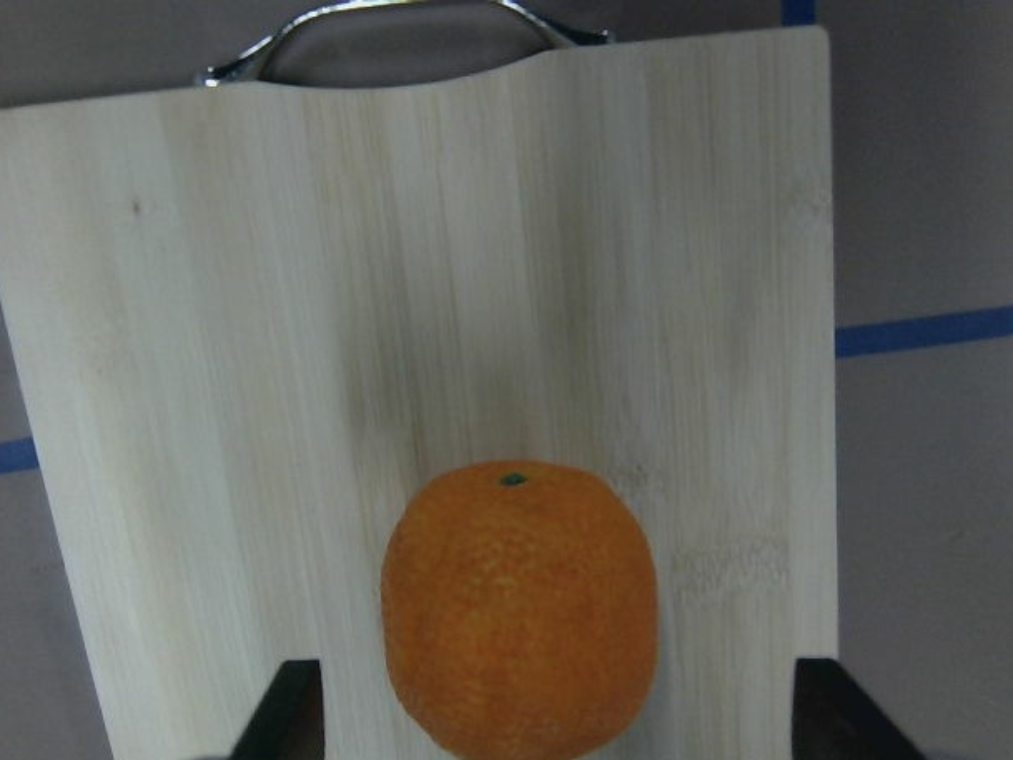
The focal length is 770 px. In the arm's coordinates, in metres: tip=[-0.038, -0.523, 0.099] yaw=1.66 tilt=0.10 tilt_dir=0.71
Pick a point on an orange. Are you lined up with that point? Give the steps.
Orange: pixel (518, 582)
Going straight down, the gripper lands at: (542, 641)
Offset right in the image ≈ -0.006 m
Offset up in the image ≈ 0.013 m
Image right, in the arm's axes = (cos(yaw), sin(yaw)) = (cos(1.66), sin(1.66)) = (-0.089, 0.996)
Image up, in the arm's axes = (-sin(yaw), cos(yaw)) = (-0.996, -0.089)
Move = offset right · image right + offset up · image up = -0.006 · (-0.089, 0.996) + 0.013 · (-0.996, -0.089) = (-0.012, -0.007) m
Goal = tip + move = (-0.038, -0.523) + (-0.012, -0.007) = (-0.050, -0.530) m
Length of the move = √((-0.012)² + (-0.007)²) = 0.014 m
Lined up (within 0.02 m)? 0.014 < 0.02, so yes
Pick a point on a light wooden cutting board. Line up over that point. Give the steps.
Light wooden cutting board: pixel (290, 303)
Going straight down, the gripper lands at: (542, 641)
Offset right in the image ≈ -0.066 m
Offset up in the image ≈ 0.074 m
Image right, in the arm's axes = (cos(yaw), sin(yaw)) = (cos(1.66), sin(1.66)) = (-0.089, 0.996)
Image up, in the arm's axes = (-sin(yaw), cos(yaw)) = (-0.996, -0.089)
Move = offset right · image right + offset up · image up = -0.066 · (-0.089, 0.996) + 0.074 · (-0.996, -0.089) = (-0.068, -0.072) m
Goal = tip + move = (-0.038, -0.523) + (-0.068, -0.072) = (-0.106, -0.595) m
Length of the move = √((-0.068)² + (-0.072)²) = 0.099 m
Lined up already (within 0.02 m)? 0.099 ≥ 0.02, so no
